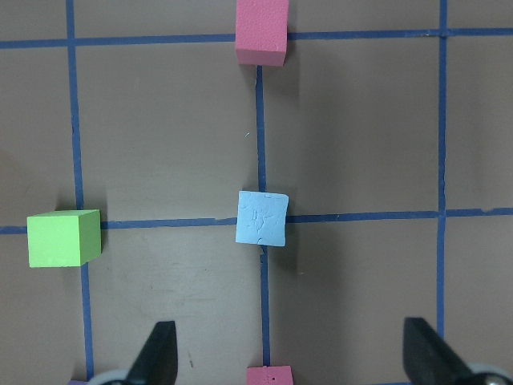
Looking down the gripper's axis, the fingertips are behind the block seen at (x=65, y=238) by 28.9 centimeters.
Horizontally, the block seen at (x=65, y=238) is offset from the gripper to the left.
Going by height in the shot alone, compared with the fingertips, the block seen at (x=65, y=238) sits higher.
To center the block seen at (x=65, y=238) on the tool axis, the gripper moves 24.7 centimeters to the left and 2.8 centimeters down.
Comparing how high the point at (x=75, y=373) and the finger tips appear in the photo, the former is lower.
